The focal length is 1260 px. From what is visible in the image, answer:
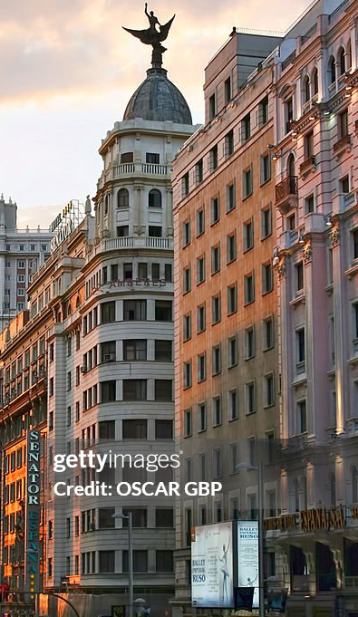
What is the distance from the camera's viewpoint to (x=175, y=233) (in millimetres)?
78064

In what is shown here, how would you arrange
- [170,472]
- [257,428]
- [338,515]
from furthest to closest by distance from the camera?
[170,472], [257,428], [338,515]

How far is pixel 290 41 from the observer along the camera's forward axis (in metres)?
63.9

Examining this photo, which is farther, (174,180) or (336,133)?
(174,180)

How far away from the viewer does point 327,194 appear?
5725 cm

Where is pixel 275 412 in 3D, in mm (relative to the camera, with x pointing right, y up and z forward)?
(4611, -5005, 60799)

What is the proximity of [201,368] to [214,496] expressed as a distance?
8534 mm

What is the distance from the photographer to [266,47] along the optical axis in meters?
69.9

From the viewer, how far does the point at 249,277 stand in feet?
215

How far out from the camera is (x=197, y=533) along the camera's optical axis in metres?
65.8

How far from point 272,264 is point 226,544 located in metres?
13.9

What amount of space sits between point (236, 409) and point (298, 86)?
16.9m

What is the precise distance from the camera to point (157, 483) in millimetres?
73786

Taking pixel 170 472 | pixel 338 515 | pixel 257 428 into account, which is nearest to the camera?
pixel 338 515

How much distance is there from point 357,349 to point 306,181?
10.1 meters

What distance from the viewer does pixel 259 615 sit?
178 ft

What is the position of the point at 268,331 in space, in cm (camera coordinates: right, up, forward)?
(444, -112, 6273)

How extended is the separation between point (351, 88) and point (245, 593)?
77.1ft

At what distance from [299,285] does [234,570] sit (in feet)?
45.5

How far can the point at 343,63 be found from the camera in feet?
186

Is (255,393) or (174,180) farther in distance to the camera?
(174,180)

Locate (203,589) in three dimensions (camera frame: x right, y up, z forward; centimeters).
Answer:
(121, -1389, 6241)

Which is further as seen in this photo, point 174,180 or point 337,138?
point 174,180
